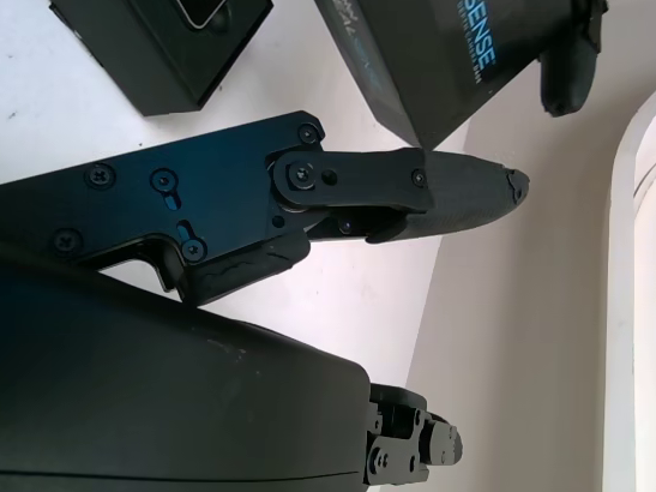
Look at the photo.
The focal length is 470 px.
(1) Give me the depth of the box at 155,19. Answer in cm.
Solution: Maybe 19.0cm.
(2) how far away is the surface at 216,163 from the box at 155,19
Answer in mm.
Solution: Just about 141mm.
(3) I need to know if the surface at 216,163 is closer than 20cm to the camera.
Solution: Yes
